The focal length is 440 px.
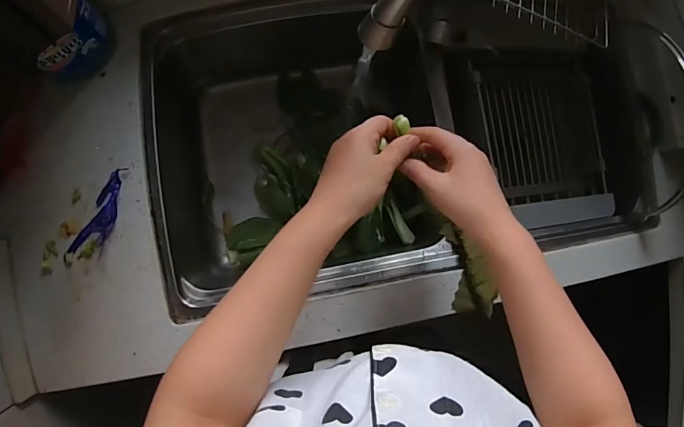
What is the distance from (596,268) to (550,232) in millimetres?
90

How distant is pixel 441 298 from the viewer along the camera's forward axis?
1.811 feet

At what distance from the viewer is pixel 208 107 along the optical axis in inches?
28.67

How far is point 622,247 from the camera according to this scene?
1.878ft

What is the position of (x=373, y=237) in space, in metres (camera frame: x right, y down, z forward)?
(0.050, 0.037, 0.685)

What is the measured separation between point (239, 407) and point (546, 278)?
266mm

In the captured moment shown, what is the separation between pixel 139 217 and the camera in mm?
526

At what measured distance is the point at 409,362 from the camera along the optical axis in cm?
33.9

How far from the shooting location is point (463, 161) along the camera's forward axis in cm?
38.6

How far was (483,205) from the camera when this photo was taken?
1.188 feet

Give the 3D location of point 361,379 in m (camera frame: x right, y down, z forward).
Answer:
(0.013, 0.129, 0.325)

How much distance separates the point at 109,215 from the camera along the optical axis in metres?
0.515

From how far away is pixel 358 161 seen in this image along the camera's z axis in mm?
381

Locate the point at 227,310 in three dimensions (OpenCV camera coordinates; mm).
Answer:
(-89, 71, 322)

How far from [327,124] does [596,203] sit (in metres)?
0.467

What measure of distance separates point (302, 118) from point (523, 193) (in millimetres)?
395

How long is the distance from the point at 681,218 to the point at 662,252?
0.279ft
